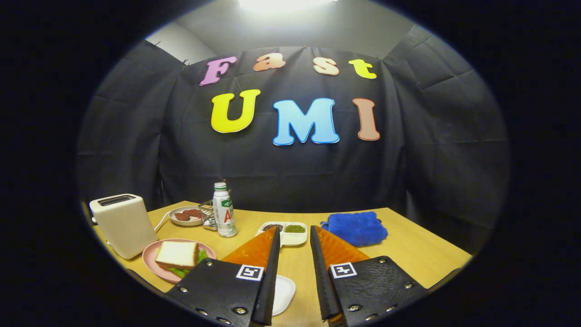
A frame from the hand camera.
Prompt: Seen from the camera, which is farther off, the surface at (268, 208) or the surface at (209, 236)?
1) the surface at (209, 236)
2) the surface at (268, 208)
Response: 2

Prompt: Please report the distance between the lens and the surface at (344, 69).
1) 20.2 inches
2) 42.2 inches
3) 29.2 inches
4) 14.0 inches
Response: 3

Prompt: What's the z-distance of the surface at (351, 248) from the camera?
1) 3.6 inches
2) 6.1 inches
Response: 1

Prompt: How far into the scene is the surface at (297, 199), counting from the camera?
1) 30.4 inches
2) 60.0 inches
3) 118.4 inches
Response: 1

Prompt: Report the point-to-point distance between the surface at (297, 199) and the surface at (296, 108).
1) 22.4 inches
2) 11.5 inches
Response: 1

